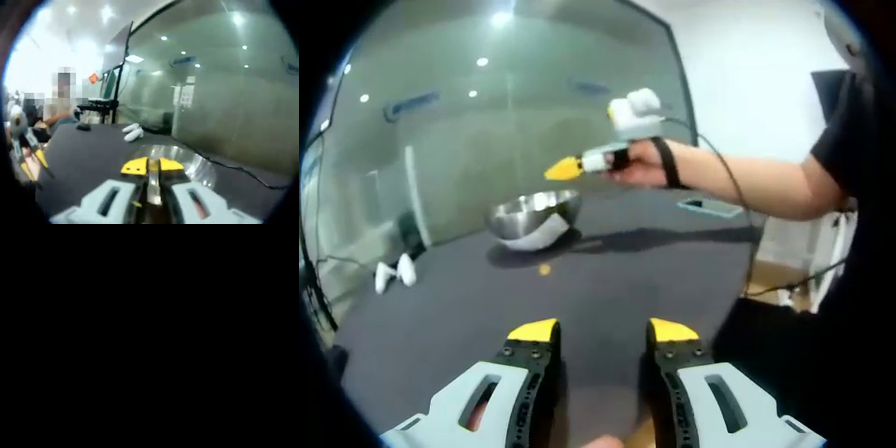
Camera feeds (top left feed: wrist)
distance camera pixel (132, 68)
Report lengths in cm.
The depth is 122.1cm.
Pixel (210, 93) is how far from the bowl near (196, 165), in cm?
It's about 40.8cm.
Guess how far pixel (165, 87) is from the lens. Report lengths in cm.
About 74.0cm.
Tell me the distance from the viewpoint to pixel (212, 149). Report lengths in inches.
The camera is 17.3in from pixel (212, 149).
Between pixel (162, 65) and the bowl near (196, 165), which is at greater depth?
The more distant is pixel (162, 65).
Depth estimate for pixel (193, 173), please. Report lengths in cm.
I'd say 18.4cm.
